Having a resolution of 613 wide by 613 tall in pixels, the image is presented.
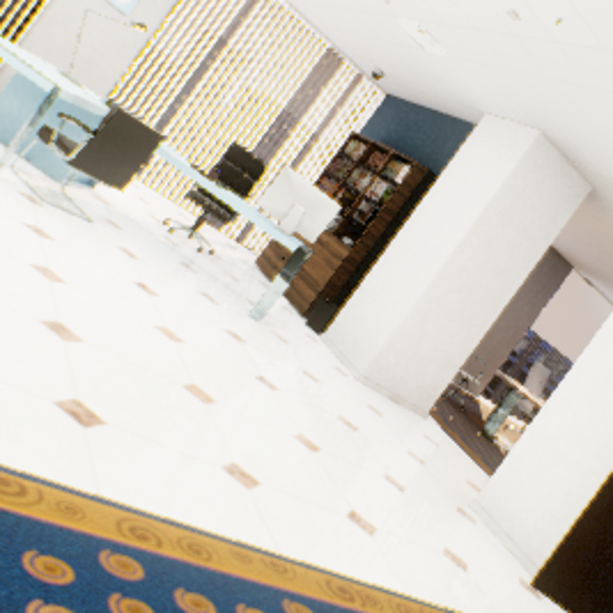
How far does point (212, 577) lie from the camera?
2430 millimetres

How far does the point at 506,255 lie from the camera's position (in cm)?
721

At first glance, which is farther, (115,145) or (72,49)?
(72,49)

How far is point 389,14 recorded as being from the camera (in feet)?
22.6

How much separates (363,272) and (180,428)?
530 cm

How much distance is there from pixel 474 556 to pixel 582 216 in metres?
5.81

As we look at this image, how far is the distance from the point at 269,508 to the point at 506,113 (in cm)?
526

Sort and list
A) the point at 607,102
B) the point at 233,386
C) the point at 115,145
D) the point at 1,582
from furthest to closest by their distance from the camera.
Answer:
the point at 115,145, the point at 607,102, the point at 233,386, the point at 1,582

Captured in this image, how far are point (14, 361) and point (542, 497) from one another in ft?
11.6

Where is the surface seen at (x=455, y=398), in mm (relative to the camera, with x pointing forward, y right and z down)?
(10884, 2325, 1373)

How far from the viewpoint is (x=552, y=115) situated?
6.16m

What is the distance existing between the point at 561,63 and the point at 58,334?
3.74 m

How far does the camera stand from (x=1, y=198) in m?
5.03

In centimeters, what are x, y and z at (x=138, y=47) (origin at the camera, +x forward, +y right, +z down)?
(913, -188, -310)

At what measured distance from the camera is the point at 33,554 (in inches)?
80.4

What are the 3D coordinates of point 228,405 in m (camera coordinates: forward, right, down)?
(4.09, -0.37, 0.52)

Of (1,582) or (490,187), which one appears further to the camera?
(490,187)

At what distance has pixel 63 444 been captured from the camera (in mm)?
2666

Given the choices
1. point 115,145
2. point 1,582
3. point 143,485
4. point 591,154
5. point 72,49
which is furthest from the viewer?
point 72,49

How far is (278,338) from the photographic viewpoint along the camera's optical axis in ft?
21.6

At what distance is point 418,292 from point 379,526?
3.58 meters

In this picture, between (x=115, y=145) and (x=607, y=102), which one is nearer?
(x=607, y=102)

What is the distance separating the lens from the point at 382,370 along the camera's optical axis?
7220 millimetres
